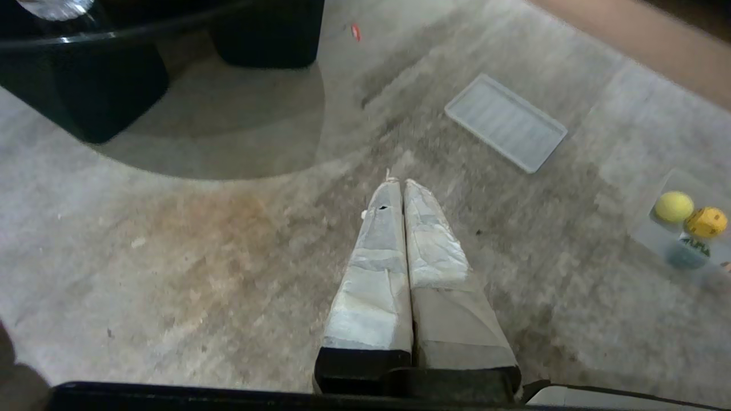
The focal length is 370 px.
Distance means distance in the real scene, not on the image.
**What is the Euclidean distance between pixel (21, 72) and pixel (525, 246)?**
97 cm

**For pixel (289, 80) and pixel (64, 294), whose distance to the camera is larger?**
pixel (289, 80)

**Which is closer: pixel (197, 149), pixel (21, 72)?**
pixel (21, 72)

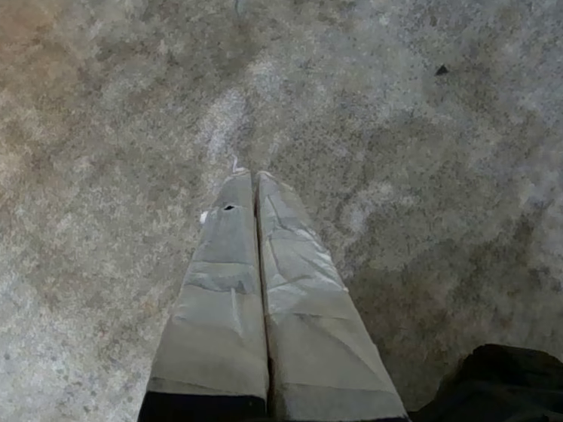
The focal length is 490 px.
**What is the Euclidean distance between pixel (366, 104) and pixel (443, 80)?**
9 cm

